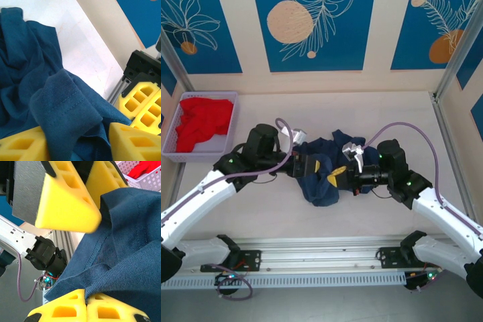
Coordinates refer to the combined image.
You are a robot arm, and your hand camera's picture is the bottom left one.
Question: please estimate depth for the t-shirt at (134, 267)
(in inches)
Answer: ~3.0 in

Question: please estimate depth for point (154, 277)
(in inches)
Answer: ~3.0 in

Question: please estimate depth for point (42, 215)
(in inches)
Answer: ~3.4 in

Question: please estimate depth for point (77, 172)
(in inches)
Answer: ~5.6 in

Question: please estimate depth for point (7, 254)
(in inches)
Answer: ~31.0 in

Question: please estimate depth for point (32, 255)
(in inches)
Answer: ~16.5 in

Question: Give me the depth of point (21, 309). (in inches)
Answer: ~20.2 in

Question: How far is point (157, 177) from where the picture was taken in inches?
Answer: ~18.5 in

